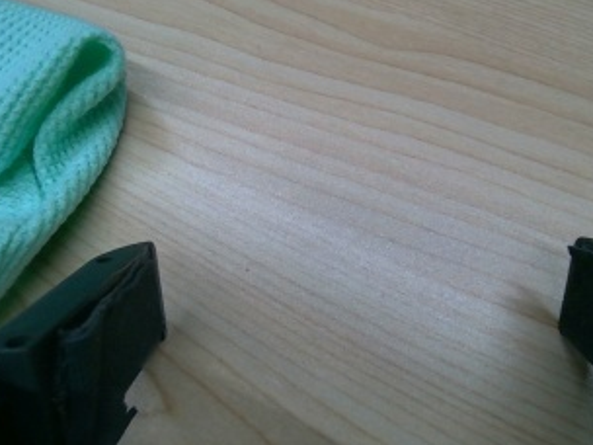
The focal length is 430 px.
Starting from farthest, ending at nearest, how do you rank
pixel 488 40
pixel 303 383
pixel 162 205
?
pixel 488 40 > pixel 162 205 > pixel 303 383

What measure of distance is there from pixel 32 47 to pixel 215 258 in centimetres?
7.1

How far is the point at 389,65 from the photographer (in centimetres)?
13.6

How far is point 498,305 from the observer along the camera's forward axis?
0.10 m

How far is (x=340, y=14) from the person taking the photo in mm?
148

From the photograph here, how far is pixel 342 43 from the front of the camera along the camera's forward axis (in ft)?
0.46

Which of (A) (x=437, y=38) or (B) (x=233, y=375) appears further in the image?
(A) (x=437, y=38)

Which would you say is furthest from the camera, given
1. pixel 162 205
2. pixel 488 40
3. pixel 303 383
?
pixel 488 40

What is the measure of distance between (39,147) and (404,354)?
105mm

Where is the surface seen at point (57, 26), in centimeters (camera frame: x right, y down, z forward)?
(-6.2, -5.1, 11.5)

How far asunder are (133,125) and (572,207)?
12.8cm

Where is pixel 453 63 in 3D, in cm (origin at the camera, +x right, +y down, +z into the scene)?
(5.1, -5.2, 13.5)

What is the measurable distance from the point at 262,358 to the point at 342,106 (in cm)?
7.7

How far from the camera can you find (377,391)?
0.09 m

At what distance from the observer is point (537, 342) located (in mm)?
96

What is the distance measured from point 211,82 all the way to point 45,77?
0.05 metres

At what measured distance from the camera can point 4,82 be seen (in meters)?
0.11

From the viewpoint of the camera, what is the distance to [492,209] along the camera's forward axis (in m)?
0.11

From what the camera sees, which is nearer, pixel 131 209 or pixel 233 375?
pixel 233 375

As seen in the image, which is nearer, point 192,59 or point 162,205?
point 162,205

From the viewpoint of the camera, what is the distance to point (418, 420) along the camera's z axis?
0.09 metres

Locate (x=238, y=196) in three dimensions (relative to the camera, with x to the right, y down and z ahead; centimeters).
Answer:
(-1.5, -0.7, 11.7)

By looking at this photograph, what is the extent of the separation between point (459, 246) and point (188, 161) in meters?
0.08
